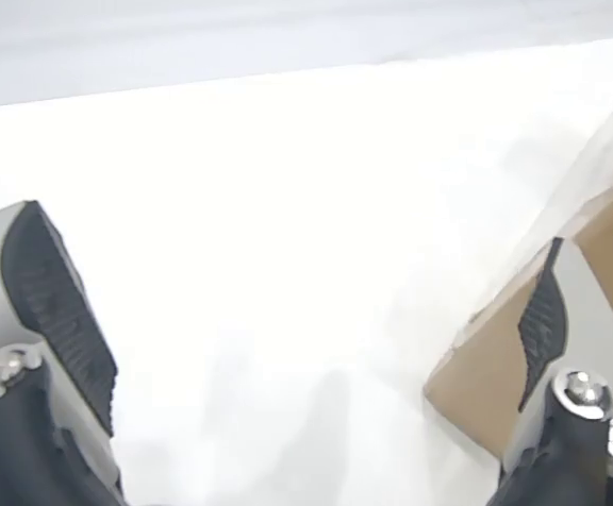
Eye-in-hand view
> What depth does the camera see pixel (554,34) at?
I'd estimate 1558 millimeters.
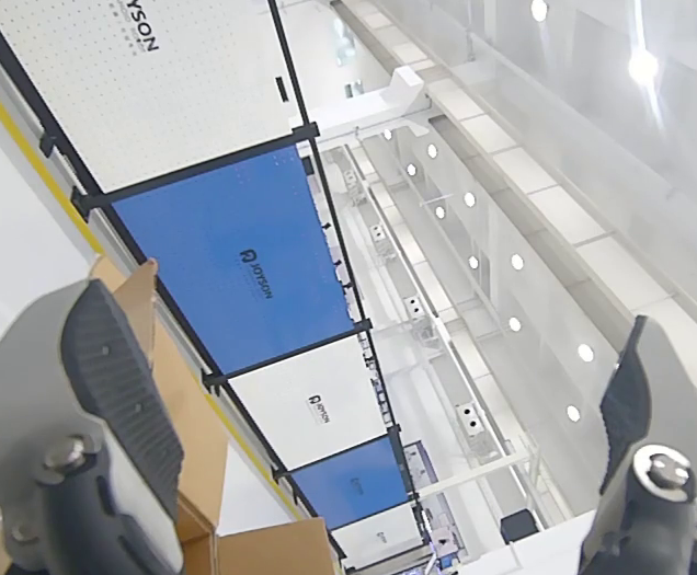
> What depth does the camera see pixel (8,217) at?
I'd estimate 1900 millimeters.
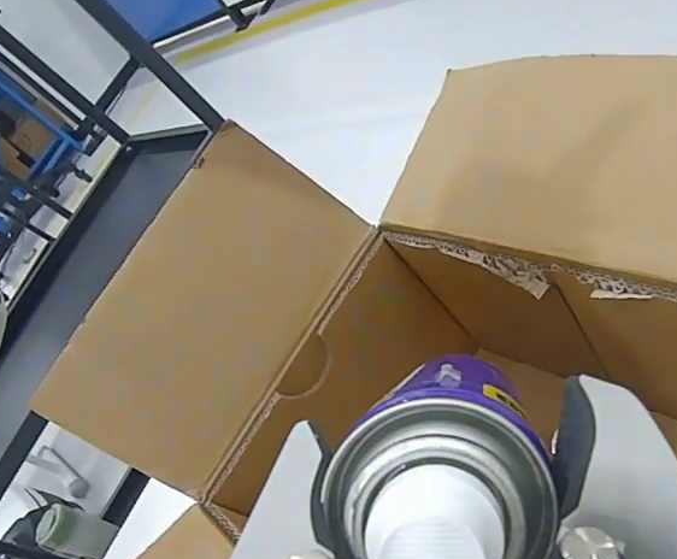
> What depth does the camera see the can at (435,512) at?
I'd estimate 82 millimeters.
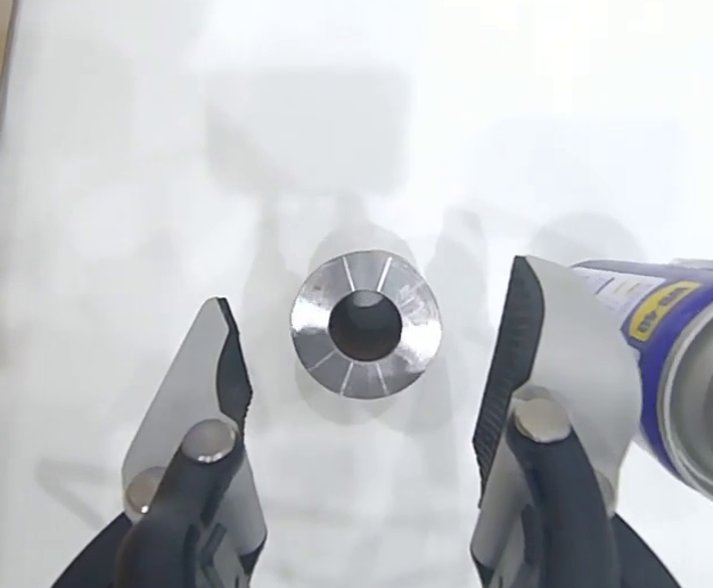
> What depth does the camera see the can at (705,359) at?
I'd estimate 93 millimeters.
